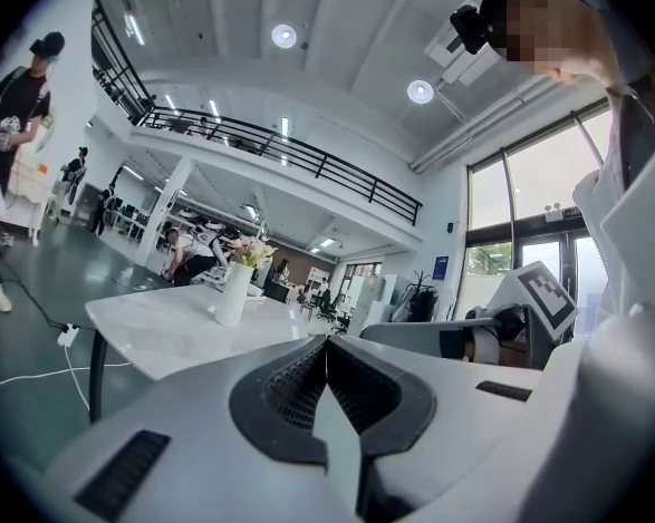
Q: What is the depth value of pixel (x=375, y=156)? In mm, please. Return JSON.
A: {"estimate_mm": 3939}
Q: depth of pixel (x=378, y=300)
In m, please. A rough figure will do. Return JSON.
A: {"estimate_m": 3.90}
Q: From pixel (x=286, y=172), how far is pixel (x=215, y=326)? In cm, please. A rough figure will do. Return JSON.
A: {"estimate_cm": 312}
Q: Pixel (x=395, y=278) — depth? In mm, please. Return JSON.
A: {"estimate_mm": 3588}
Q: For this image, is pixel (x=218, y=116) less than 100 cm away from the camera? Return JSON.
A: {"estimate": false}
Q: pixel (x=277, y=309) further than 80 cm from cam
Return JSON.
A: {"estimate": true}
